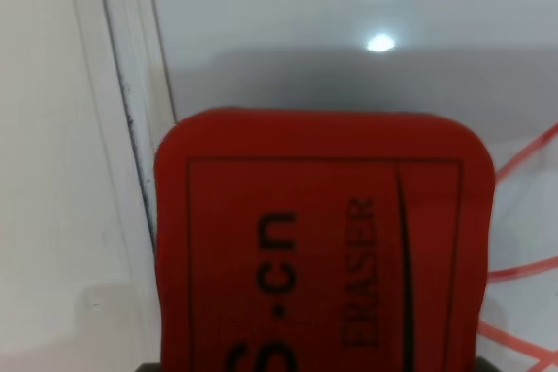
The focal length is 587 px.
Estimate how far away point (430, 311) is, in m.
0.09
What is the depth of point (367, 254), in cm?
9.0
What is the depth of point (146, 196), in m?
0.13
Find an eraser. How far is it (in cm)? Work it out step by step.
Location: (320, 291)
Endpoints: (157, 286), (484, 286)
Apparent span = 484 - 157 = 327 px
Physical span ≈ 5.1 cm
Distance from the camera = focal length · physical span / apparent span = 587 · 5.1 / 327 = 9.2 cm
